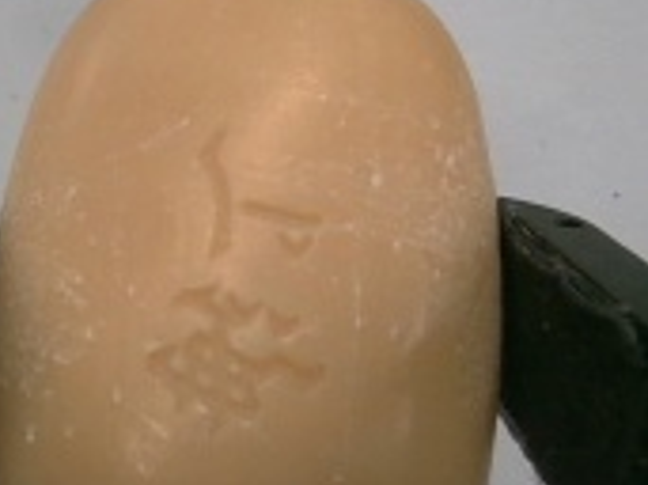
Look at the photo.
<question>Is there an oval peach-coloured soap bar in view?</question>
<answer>Yes</answer>
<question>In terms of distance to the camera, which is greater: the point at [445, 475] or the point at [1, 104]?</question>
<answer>The point at [1, 104]</answer>
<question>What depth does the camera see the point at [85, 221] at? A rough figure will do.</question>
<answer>3 in</answer>
